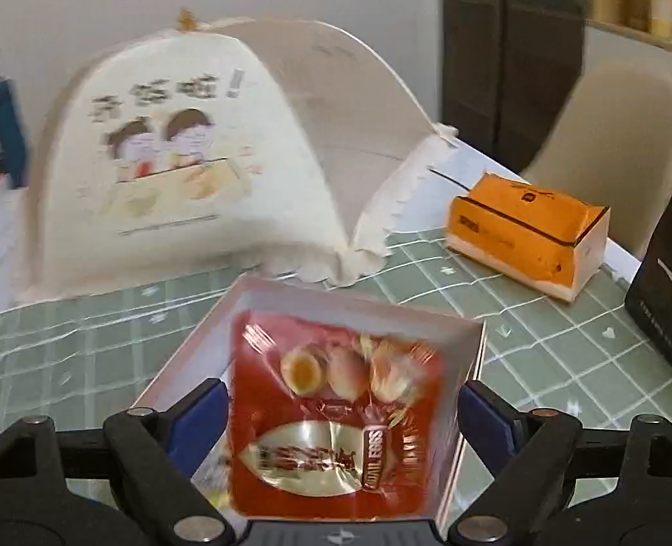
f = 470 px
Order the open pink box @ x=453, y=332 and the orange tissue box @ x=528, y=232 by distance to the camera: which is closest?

the open pink box

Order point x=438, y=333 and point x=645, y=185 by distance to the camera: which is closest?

point x=438, y=333

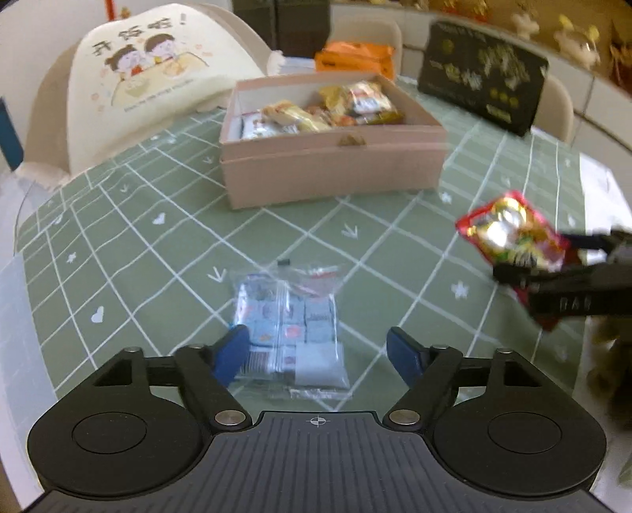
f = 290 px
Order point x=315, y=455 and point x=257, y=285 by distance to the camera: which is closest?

point x=315, y=455

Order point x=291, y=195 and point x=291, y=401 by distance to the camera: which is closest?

point x=291, y=401

